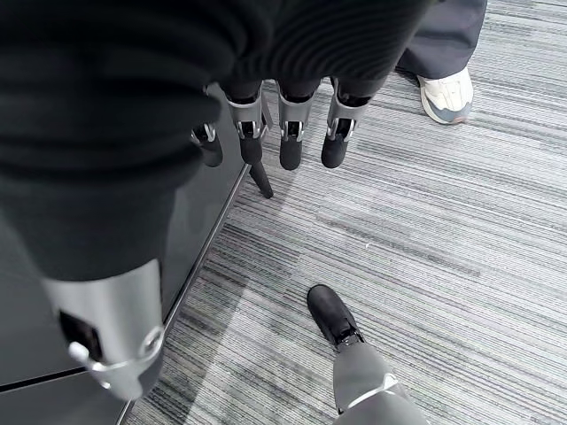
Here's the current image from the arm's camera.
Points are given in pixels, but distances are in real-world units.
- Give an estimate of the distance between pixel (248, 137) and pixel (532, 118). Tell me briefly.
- I get 73.4 centimetres.
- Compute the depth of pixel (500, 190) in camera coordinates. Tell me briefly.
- 56.0 centimetres, roughly.
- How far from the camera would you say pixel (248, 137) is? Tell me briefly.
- It's 16.8 centimetres away.
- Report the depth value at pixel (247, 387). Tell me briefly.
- It's roughly 54.4 centimetres from the lens.
